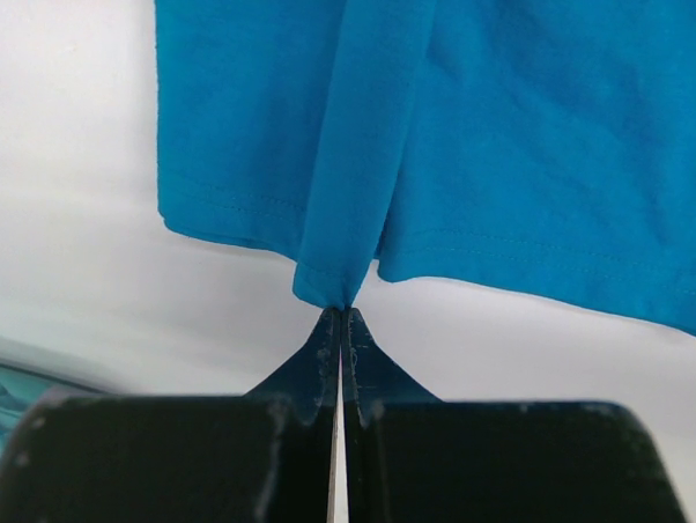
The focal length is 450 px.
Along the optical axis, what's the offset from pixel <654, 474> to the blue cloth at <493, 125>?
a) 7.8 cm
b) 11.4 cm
b) 11.4 cm
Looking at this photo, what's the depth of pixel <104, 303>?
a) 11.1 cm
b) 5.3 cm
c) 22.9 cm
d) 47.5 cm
c) 22.9 cm
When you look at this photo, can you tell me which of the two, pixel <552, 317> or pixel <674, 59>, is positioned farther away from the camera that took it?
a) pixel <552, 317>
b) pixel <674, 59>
a) pixel <552, 317>
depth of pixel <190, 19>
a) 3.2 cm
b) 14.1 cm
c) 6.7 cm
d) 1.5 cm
b) 14.1 cm
